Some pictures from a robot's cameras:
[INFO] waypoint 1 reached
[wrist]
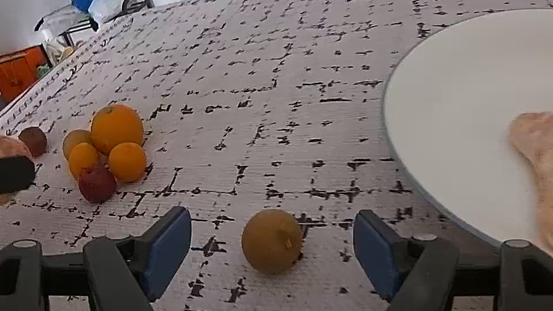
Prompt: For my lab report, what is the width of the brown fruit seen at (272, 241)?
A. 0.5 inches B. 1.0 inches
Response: B

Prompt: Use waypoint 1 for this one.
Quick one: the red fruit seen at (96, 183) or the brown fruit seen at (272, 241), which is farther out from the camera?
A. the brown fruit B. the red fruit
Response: B

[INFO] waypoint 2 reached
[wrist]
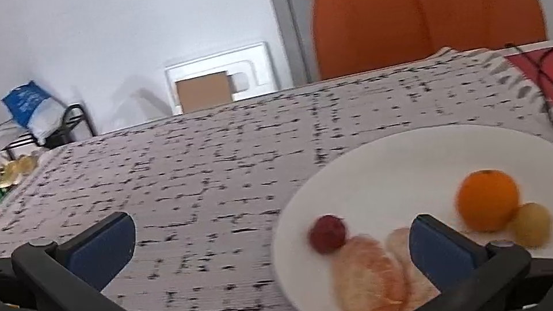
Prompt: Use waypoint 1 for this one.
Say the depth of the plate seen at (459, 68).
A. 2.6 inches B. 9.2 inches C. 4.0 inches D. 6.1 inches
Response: B

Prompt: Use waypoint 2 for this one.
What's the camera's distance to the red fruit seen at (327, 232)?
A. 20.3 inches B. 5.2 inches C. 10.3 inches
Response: C

